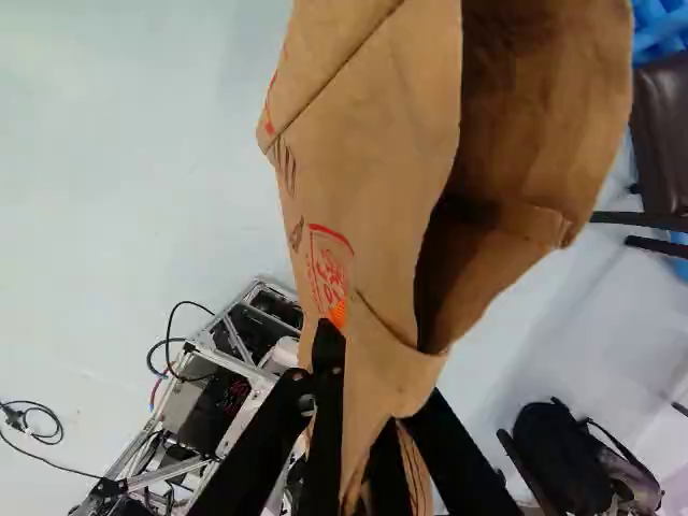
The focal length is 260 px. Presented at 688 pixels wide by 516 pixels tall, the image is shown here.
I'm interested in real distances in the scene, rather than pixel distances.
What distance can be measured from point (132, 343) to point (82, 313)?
9.48 inches

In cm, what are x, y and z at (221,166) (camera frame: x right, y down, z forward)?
(-49.0, -37.9, 94.8)

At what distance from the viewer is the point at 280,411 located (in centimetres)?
10.8

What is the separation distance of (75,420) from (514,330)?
2.189 m

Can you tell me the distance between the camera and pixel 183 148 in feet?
3.042

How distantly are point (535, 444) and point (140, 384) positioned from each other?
1855 millimetres

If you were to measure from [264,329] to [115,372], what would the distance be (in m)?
1.033

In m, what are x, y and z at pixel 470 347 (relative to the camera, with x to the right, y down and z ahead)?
(0.541, 0.371, 1.197)

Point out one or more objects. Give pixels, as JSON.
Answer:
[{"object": "bag", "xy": [376, 161]}]

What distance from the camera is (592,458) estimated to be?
1058mm

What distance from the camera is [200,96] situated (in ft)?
2.899

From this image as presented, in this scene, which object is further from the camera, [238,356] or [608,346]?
[608,346]

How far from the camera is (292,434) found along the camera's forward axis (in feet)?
0.393

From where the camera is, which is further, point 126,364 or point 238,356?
point 126,364

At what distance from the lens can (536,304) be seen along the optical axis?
1.152 metres

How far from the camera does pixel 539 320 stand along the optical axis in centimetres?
117.5

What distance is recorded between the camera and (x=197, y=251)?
103.0cm

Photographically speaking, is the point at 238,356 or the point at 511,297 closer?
the point at 238,356
